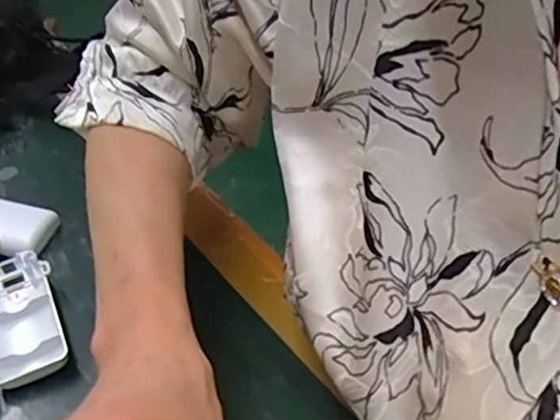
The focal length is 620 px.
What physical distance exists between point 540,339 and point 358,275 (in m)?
0.08

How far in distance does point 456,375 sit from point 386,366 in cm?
2.9

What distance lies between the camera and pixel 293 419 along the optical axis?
1.114ft

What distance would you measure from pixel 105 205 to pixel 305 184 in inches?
4.25

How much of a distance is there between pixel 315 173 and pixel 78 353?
7.53 inches

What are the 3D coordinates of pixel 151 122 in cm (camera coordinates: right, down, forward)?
(-7.2, -4.9, 33.9)

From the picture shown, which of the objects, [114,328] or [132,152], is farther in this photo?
[132,152]

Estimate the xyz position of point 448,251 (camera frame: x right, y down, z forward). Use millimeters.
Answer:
(62, 16, 240)

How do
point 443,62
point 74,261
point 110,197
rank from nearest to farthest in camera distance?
point 443,62 → point 110,197 → point 74,261

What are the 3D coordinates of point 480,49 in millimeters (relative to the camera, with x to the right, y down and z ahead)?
(66, -54, 221)

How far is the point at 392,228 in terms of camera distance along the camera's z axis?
9.43 inches

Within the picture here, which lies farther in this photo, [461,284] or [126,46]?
[126,46]

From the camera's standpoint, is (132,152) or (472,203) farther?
(132,152)

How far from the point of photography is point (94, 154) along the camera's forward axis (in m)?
0.34

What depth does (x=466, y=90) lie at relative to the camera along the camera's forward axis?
22.7 cm

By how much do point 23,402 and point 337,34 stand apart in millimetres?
264

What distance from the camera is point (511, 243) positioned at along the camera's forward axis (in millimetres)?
223

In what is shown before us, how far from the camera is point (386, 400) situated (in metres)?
0.26

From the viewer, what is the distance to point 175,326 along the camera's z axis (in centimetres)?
25.9

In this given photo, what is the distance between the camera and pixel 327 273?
273mm

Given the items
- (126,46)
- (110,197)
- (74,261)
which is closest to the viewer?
(110,197)

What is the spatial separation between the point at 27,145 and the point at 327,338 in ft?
1.17

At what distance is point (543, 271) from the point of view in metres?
0.21
